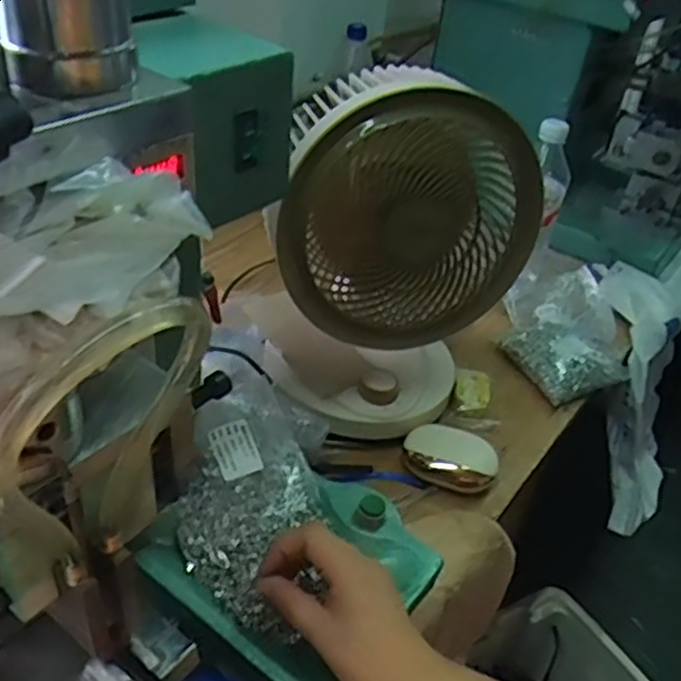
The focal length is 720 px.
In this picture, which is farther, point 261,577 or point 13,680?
point 261,577

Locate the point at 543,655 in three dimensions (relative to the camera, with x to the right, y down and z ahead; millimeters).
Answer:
(325, 503, 1159)

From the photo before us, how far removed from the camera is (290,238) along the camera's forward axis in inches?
22.54

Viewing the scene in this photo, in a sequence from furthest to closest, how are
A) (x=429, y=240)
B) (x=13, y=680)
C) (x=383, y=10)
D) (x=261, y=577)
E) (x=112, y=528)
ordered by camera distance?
(x=383, y=10), (x=429, y=240), (x=261, y=577), (x=13, y=680), (x=112, y=528)

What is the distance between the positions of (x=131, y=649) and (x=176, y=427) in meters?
0.105

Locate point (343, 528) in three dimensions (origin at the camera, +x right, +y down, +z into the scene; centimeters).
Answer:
(0.2, 14.0, 53.9)

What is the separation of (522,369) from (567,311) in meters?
0.134

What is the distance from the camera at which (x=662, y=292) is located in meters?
1.002

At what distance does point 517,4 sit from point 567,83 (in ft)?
0.432

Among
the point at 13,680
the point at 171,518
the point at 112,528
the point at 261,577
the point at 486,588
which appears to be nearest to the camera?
the point at 112,528

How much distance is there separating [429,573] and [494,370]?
1.206ft

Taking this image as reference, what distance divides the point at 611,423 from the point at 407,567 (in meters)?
0.545

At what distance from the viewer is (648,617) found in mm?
1468

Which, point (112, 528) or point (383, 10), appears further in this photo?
point (383, 10)

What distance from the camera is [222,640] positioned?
458 mm

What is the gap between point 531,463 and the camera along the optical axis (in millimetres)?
719

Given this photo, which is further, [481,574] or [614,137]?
[614,137]

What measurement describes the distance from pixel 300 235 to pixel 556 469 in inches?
39.38

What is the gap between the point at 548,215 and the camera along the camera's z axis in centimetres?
89.2

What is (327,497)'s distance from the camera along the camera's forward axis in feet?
1.835

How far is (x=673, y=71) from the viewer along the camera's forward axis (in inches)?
37.93

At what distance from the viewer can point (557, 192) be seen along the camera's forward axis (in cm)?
89.0

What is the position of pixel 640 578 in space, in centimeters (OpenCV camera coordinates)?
(61.9, 49.1, 149.4)
